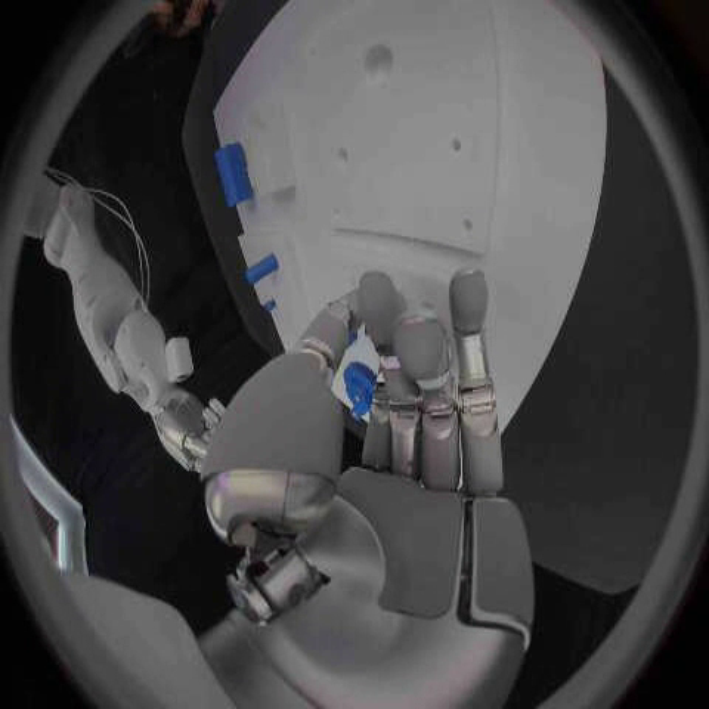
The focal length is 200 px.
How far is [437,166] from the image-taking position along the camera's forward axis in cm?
7.4

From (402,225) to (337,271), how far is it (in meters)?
0.076

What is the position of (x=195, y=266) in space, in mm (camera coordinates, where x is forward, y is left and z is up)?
(674, 718, 314)

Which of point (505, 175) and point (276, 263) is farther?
point (276, 263)

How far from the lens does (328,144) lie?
0.101 metres

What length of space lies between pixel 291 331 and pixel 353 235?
204mm

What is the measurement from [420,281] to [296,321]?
0.177 metres

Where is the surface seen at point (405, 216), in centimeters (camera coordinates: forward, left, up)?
(9.9, -2.6, 6.2)

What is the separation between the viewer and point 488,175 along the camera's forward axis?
0.062 m

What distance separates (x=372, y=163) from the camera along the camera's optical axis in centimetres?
9.3

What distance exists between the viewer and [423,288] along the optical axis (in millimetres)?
118

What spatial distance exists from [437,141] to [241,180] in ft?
0.691

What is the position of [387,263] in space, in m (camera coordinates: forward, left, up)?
(0.128, -0.020, 0.050)

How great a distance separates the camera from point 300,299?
0.219m

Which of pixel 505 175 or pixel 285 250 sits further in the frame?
pixel 285 250

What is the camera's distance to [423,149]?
7.3 cm

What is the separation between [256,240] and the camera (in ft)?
0.705

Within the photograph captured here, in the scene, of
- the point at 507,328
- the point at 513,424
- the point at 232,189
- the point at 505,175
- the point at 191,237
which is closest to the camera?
the point at 505,175

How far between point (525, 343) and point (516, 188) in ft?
0.218

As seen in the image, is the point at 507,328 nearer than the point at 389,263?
Yes

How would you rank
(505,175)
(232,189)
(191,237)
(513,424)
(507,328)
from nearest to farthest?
(505,175)
(507,328)
(513,424)
(232,189)
(191,237)

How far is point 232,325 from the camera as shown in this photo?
3.203ft

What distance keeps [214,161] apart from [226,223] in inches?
3.95
